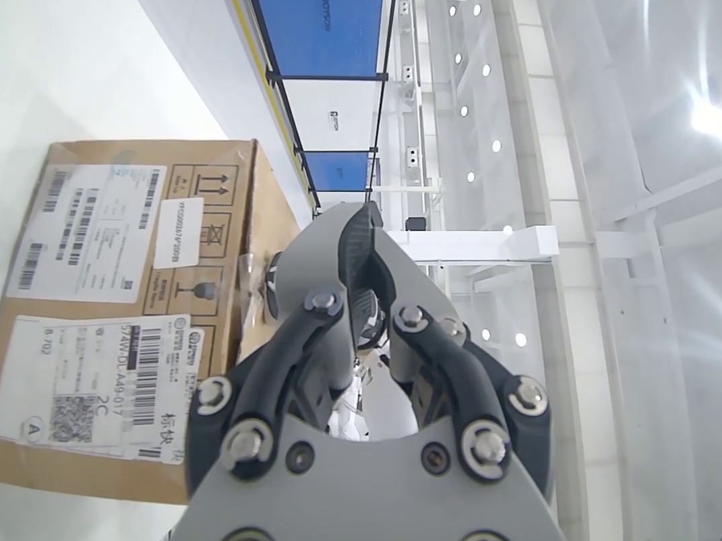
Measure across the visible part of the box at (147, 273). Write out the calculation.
Real size ~ 22.3 cm
Edge pixels: (90, 495), (182, 141)
Size in the image = sqrt((182 - 90)**2 + (495 - 141)**2) = 366 px
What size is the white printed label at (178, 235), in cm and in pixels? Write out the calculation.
Real size ~ 4.7 cm
Edge pixels: (175, 267), (182, 198)
Size in the image = sqrt((182 - 175)**2 + (267 - 198)**2) = 69 px
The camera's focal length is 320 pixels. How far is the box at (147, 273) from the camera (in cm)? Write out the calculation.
Depth = focal length * real size / size in the image = 320 * 22.3 / 366 = 19.5 cm
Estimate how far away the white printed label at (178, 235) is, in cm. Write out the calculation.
Depth = focal length * real size / size in the image = 320 * 4.7 / 69 = 21.8 cm
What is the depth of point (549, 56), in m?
5.43
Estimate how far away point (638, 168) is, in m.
4.16
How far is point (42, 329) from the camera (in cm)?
18.6
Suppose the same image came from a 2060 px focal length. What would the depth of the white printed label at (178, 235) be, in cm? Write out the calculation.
Depth = focal length * real size / size in the image = 2060 * 4.7 / 69 = 140.3 cm
